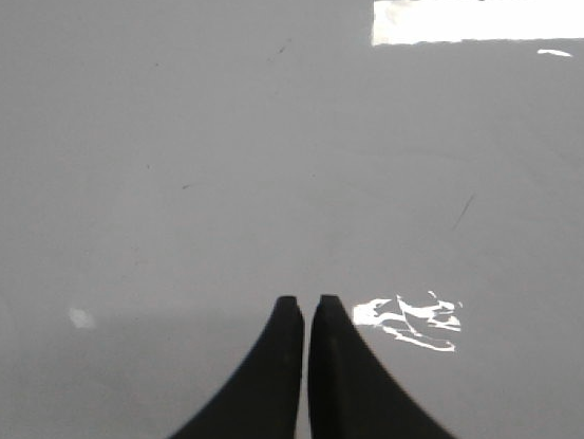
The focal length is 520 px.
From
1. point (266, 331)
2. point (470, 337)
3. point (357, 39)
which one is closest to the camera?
point (266, 331)

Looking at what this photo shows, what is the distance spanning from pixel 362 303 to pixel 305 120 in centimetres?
7.5

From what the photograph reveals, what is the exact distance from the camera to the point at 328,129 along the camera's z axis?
0.207m

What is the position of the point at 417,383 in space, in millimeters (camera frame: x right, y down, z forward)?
(45, 58, 190)

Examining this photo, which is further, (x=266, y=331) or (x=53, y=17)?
(x=53, y=17)

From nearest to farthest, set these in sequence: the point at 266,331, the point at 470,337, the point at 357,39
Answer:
the point at 266,331, the point at 470,337, the point at 357,39

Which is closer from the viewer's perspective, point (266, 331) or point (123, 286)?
point (266, 331)

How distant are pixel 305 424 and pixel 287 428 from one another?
40 mm

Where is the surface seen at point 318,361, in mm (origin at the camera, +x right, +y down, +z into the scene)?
(5, 25, 95)

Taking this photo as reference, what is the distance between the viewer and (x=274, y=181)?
20.4 centimetres

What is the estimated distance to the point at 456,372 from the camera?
189 mm

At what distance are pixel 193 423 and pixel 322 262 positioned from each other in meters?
0.131

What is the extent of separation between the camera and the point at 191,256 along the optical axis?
202 millimetres

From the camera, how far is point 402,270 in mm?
196

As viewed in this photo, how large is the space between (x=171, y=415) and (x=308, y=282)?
0.067 m

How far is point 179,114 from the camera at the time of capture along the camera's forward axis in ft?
0.692

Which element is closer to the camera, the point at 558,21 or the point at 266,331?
the point at 266,331

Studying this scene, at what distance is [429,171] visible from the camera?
20.2 centimetres

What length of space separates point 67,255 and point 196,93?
8.1 cm

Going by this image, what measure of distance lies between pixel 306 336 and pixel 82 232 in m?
0.102

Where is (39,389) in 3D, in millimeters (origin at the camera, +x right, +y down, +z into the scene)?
(-93, 62, 201)

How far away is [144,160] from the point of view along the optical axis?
8.21 inches

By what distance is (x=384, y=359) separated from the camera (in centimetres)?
19.3
